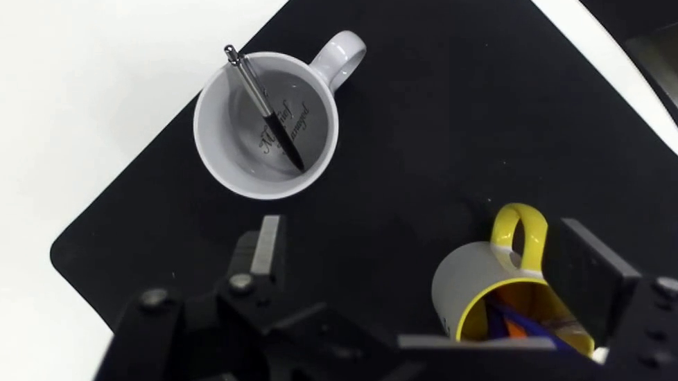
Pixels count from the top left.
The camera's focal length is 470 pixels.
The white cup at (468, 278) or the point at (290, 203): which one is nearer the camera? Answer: the white cup at (468, 278)
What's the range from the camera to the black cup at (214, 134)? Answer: 316 mm
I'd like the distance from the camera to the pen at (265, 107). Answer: 302 mm
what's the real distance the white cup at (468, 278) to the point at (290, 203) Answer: 149 mm
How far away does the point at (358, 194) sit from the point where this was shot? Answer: 385 mm
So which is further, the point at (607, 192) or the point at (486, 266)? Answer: the point at (607, 192)
